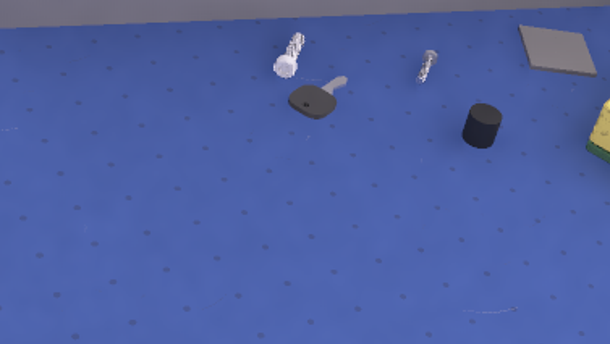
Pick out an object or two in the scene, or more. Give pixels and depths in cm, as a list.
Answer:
- key [316,99]: 61.7 cm
- bolt [290,57]: 62.8 cm

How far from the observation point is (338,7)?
0.687 m

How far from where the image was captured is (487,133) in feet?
1.991

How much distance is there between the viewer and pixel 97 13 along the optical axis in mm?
635

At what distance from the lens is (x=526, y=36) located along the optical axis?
708 mm
